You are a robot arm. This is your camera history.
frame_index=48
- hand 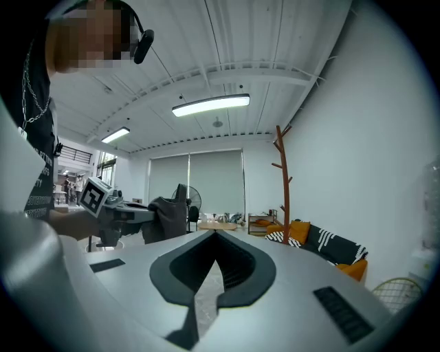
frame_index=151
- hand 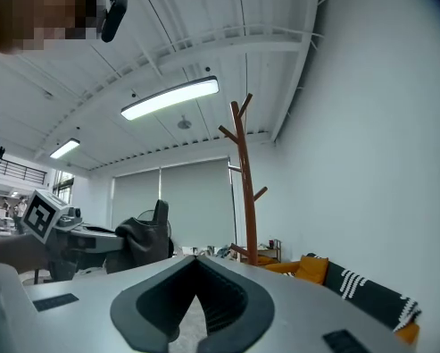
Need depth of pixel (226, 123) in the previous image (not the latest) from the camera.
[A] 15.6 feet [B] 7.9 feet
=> B
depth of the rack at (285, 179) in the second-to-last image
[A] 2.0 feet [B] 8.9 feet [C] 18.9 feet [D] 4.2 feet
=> A
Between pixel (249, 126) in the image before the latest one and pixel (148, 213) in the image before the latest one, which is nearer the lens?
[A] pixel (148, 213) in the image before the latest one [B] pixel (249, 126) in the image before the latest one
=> A
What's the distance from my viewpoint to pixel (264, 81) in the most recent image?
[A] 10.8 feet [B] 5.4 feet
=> B
